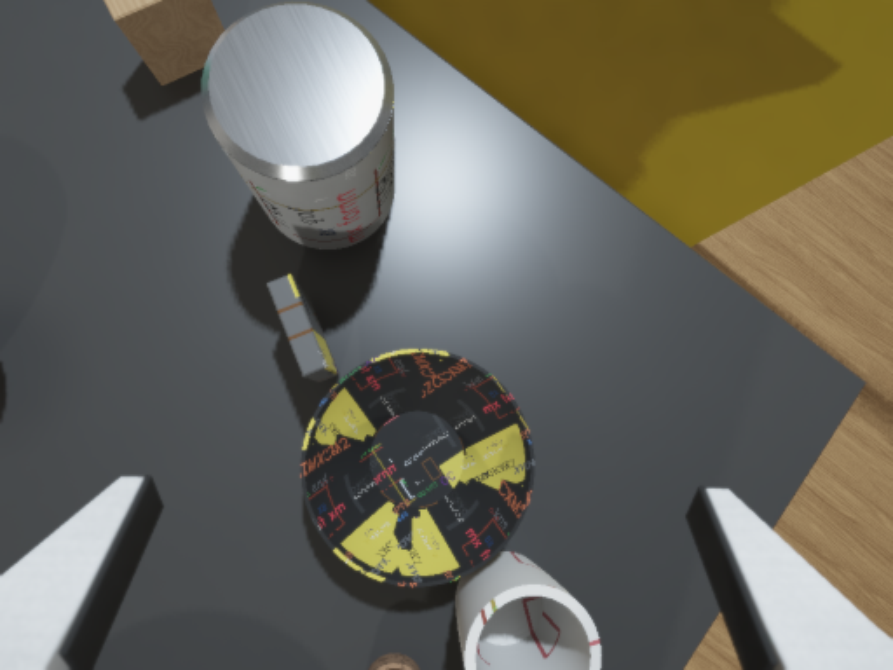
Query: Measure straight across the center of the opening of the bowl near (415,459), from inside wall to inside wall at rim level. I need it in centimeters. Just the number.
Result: 10.6
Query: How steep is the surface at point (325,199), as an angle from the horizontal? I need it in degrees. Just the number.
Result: 90
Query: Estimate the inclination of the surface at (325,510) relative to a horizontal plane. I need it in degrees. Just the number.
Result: 57
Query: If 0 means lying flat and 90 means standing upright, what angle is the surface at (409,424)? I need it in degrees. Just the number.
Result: 0
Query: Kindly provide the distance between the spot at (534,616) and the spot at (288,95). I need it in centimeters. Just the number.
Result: 27.5
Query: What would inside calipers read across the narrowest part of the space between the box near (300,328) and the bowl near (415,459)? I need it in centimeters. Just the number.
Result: 0.7
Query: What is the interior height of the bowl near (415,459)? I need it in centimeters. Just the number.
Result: 3.8
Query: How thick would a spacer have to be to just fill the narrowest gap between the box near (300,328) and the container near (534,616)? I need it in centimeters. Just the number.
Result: 12.0
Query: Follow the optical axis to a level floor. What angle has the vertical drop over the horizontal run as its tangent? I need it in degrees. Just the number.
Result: 82
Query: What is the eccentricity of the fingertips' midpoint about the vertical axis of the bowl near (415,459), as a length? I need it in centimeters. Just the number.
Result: 1.3
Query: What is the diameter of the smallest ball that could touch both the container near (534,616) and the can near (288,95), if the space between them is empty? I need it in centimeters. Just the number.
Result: 17.8
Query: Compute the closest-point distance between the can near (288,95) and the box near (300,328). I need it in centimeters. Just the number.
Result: 2.6
